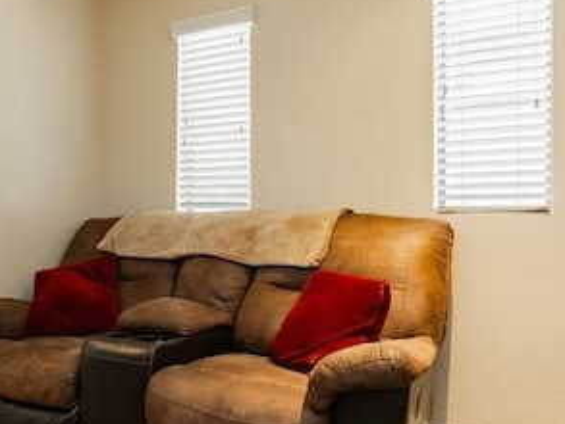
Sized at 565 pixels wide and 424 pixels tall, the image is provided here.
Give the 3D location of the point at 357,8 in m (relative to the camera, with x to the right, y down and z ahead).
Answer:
(0.36, -1.02, 3.20)

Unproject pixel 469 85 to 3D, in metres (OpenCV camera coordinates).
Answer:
(0.83, -0.57, 2.96)

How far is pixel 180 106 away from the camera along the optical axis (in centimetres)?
368

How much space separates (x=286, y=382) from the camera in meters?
2.17

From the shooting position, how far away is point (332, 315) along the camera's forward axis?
97.2 inches

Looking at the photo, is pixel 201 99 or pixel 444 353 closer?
pixel 444 353

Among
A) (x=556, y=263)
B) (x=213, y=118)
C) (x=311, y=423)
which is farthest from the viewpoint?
(x=213, y=118)

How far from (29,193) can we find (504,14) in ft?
8.52

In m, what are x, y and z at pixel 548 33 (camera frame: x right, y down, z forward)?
(1.11, -0.76, 2.84)

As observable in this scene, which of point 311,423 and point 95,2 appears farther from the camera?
point 95,2

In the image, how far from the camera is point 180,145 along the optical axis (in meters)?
3.67

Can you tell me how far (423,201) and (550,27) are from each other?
90 centimetres

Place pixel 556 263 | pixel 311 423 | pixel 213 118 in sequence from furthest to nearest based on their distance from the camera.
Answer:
pixel 213 118 → pixel 556 263 → pixel 311 423

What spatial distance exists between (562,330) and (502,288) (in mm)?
282

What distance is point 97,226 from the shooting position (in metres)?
3.56

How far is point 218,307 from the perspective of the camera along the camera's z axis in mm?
2883

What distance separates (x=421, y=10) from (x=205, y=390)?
2036 mm

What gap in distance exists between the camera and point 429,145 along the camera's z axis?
3009 mm

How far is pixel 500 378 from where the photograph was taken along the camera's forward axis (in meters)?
2.87

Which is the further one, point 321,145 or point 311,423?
point 321,145

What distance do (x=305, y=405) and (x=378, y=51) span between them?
1.88m

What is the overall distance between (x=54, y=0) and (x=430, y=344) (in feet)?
9.54

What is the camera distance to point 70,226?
371 centimetres
